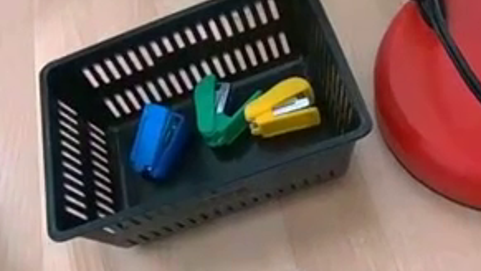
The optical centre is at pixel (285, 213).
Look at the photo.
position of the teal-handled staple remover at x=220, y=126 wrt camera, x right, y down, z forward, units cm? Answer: (-3.4, -4.7, 29.6)
